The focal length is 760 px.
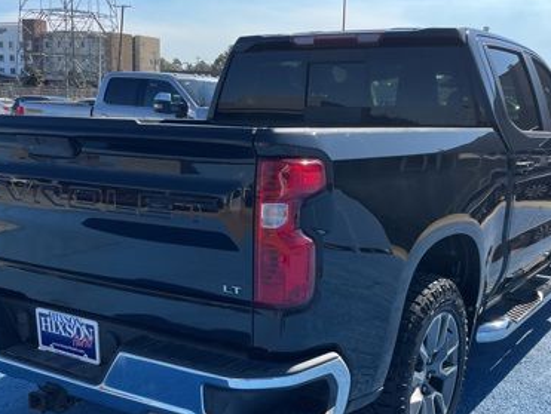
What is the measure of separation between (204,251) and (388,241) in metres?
0.74

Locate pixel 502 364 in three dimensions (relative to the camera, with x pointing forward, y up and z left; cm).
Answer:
(483, -102, -147)

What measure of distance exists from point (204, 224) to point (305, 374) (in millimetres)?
605

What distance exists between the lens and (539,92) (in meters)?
5.00

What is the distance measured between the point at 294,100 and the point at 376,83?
0.56 meters

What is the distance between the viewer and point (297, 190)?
2476mm

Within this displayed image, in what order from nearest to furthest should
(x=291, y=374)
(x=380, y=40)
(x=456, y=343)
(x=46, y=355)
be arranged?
(x=291, y=374)
(x=46, y=355)
(x=456, y=343)
(x=380, y=40)

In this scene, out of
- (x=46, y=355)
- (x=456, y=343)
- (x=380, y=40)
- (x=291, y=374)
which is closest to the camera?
(x=291, y=374)

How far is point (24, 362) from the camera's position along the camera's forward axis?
9.89ft

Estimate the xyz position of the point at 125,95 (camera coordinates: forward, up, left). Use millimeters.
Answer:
(14277, 2050, 2772)

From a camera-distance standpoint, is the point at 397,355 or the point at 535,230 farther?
the point at 535,230

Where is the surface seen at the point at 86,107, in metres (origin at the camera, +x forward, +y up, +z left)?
(19.03, 2.44, 4.65)

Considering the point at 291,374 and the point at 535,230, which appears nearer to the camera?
the point at 291,374

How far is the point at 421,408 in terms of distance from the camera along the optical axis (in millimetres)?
3350

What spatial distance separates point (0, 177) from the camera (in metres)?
3.13

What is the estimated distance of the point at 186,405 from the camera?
2.51 metres

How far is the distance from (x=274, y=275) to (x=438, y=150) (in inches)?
44.9

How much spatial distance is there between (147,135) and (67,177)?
17.1 inches

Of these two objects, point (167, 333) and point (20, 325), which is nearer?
point (167, 333)

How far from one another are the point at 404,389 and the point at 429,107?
5.96 feet

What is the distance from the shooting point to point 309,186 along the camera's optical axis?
2504 mm

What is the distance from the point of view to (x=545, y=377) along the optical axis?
461 centimetres

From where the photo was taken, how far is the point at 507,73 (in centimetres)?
456
